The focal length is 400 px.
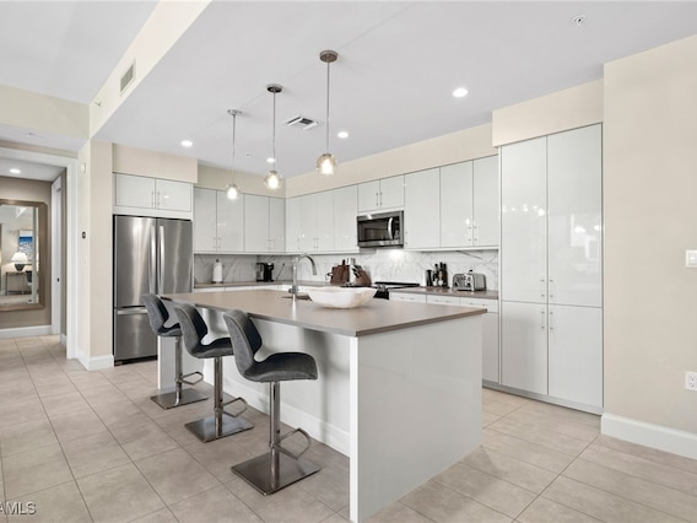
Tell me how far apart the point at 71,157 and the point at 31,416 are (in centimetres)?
330

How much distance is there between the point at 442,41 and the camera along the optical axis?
2567mm

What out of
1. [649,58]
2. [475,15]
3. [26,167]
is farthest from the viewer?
[26,167]

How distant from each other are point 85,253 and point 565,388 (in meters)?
5.37

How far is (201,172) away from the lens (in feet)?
19.3

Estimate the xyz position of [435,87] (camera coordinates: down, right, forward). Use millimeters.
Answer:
(-1407, 698, 3275)

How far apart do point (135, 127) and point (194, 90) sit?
1346 mm

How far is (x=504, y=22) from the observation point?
240 centimetres

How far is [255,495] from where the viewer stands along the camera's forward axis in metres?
2.15

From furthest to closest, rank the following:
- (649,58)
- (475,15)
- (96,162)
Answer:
(96,162) > (649,58) > (475,15)

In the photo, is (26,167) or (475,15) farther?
(26,167)

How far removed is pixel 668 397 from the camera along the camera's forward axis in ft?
8.78

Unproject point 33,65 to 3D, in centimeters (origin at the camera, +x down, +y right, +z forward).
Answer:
(-177, -285, 361)

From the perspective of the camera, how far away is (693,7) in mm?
2301

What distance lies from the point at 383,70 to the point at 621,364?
106 inches

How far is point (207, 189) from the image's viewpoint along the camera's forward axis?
19.5 feet

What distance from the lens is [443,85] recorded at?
3.23 m

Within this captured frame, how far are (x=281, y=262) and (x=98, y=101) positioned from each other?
375 cm

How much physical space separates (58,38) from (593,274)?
15.2 ft

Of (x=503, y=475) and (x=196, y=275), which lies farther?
(x=196, y=275)

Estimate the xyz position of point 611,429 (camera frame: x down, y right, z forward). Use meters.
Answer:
(1.19, 1.86, 2.88)

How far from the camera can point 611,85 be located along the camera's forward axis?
291 centimetres
